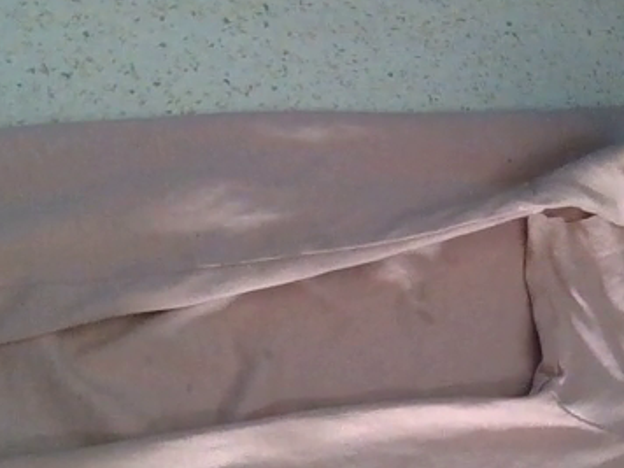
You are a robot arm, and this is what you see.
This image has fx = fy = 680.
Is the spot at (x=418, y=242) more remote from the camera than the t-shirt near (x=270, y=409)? Yes.
